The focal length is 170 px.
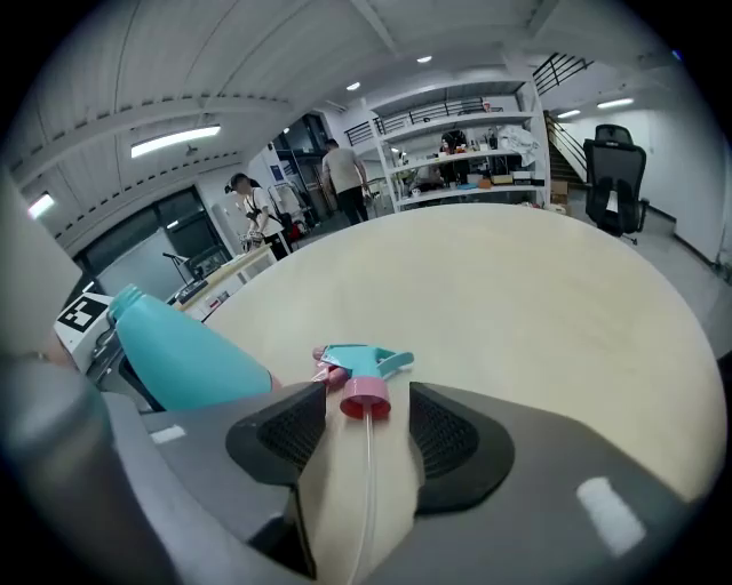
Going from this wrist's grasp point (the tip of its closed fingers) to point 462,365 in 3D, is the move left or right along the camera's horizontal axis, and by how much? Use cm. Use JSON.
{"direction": "right", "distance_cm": 8.2}

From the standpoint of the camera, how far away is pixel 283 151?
3.786m

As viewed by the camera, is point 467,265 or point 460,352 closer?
point 460,352

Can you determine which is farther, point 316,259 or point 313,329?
point 316,259

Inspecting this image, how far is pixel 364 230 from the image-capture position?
56.6cm

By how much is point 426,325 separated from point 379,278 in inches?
4.89

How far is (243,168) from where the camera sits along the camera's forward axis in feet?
9.345

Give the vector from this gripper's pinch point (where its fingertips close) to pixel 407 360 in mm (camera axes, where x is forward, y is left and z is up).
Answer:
(24, -40, 3)

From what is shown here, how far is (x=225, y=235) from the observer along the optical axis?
109.38 inches

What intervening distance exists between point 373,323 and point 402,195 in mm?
2760

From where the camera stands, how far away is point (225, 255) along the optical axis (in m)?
3.114

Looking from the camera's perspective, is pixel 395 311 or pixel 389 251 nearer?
pixel 395 311

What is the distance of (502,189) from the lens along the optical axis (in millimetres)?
1419

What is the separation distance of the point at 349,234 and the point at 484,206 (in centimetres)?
44.6

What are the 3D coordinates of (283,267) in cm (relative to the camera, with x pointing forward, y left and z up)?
(51.9, 26.8, 9.3)

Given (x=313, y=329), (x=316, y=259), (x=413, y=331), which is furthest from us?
(x=316, y=259)

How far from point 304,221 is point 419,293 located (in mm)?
5008

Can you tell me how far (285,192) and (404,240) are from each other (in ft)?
14.984

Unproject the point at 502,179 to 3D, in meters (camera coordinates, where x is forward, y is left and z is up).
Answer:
(1.421, -1.533, 1.322)

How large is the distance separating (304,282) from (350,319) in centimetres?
19.2

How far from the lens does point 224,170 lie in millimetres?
2515

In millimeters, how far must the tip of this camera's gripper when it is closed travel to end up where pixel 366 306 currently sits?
121

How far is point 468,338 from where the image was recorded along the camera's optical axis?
0.446 feet

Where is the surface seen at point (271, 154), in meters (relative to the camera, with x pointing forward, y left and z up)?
(3.363, 2.440, 3.666)

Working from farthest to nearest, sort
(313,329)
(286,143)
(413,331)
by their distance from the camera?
(286,143), (313,329), (413,331)

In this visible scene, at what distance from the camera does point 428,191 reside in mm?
2206
